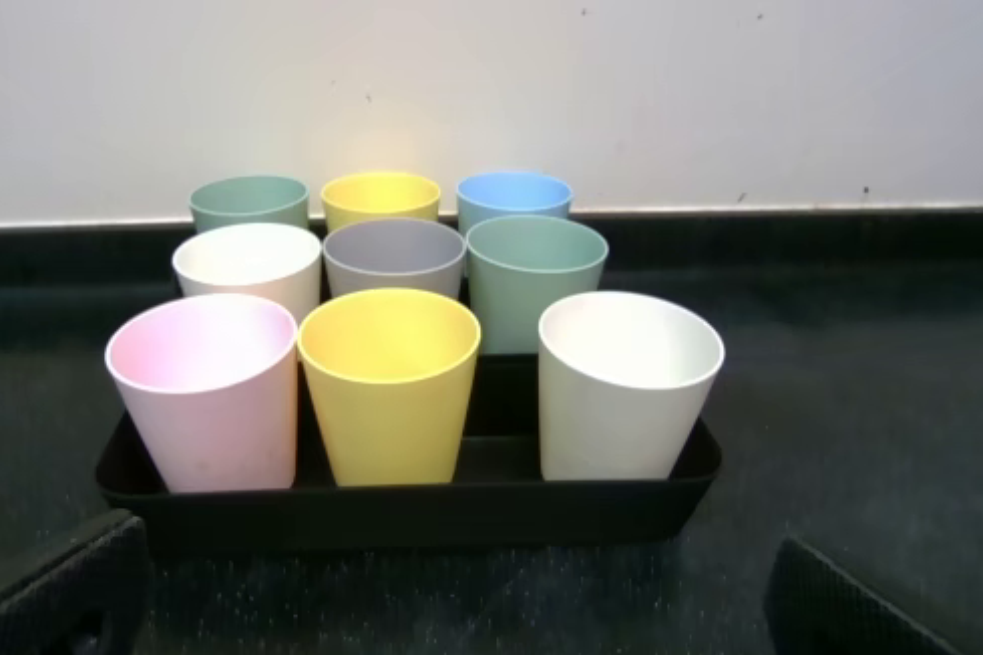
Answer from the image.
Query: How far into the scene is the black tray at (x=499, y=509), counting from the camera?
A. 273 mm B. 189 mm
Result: A
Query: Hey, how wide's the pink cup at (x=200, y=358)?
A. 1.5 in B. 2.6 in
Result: B
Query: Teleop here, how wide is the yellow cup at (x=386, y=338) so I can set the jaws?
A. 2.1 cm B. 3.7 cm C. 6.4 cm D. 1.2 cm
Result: C
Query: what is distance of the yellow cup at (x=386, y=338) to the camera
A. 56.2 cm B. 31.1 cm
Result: B
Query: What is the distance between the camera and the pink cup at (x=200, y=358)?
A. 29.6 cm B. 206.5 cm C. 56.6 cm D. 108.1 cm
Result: A
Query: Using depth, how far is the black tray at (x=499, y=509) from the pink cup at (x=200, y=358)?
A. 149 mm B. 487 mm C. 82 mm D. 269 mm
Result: A
